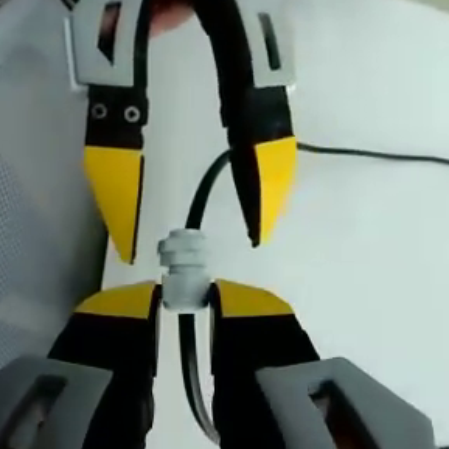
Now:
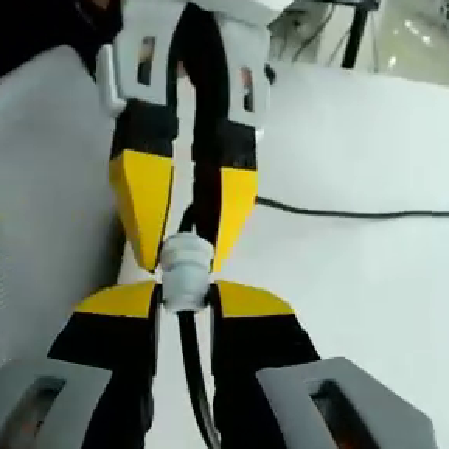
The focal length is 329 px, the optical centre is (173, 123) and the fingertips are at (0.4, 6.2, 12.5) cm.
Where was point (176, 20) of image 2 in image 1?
out of view
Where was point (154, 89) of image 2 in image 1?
[118, 68]
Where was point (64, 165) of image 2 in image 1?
[56, 110]
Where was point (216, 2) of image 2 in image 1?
out of view
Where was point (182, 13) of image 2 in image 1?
out of view
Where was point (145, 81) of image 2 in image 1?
[109, 58]
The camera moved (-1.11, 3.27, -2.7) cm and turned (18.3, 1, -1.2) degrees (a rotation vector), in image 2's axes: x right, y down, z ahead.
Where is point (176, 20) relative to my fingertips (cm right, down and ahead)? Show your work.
Match in image 1: out of view, so can't triangulate
Depth by eye: about 14.7 cm
Right of the camera = (x - centre x) * depth / focal length = (176 - 173) * 14.7 / 329 = 0.1 cm
Down from the camera = (y - centre y) * depth / focal length = (20 - 123) * 14.7 / 329 = -4.6 cm
Offset = (right, down, depth) - fingertips = (0.1, -4.6, 14.7) - (0.4, 6.2, 12.5) = (-0.3, -10.8, 2.2) cm
Is that point where the fingertips would close? no
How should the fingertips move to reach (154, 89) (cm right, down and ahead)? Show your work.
Match in image 1: (118, 68)
Lens distortion: small
Corrected for the turn = (118, 68) rotated by (-18.3, -1, 1.2) degrees = (112, 173)
Disparity in y = 173 - 89 = 84 px
Pixels from centre = 173 - 123 = 50 px
Depth = (focal length * move down - pixels from centre * move ahead) / disparity = (329 * 3.27 - 50 * (-2.7)) / 84 = (1075.83 - (-135)) / 84 = 1210.83 / 84 = 14.4 cm
Right of the camera = (x - centre x) * depth / focal length = (154 - 173) * 14.4 / 329 = -0.8 cm
Down from the camera = (y - centre y) * depth / focal length = (89 - 123) * 14.4 / 329 = -1.5 cm
Offset = (right, down, depth) - fingertips = (-0.8, -1.5, 14.4) - (0.4, 6.2, 12.5) = (-1.2, -7.7, 1.9) cm
Is that point where the fingertips would close? no
